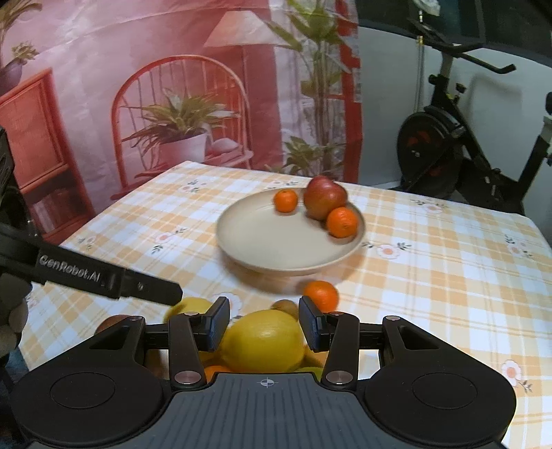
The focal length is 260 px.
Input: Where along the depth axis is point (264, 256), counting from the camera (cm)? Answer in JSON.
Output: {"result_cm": 31.6}
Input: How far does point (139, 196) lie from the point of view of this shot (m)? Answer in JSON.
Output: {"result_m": 0.520}
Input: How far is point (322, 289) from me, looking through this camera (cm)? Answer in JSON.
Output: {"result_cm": 22.9}
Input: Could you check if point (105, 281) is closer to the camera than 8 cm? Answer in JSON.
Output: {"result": false}
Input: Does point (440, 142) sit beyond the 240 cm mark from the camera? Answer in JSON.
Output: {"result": false}
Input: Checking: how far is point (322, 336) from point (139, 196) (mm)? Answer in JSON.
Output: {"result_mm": 539}
